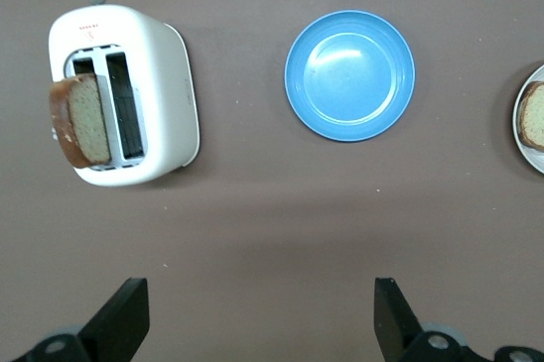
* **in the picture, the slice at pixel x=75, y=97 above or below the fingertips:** Above
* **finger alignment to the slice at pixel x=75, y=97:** 22 cm to the left, 9 cm up
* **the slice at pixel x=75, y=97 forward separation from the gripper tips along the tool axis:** 26 cm
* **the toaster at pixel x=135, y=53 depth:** 46 cm
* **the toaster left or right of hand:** Left
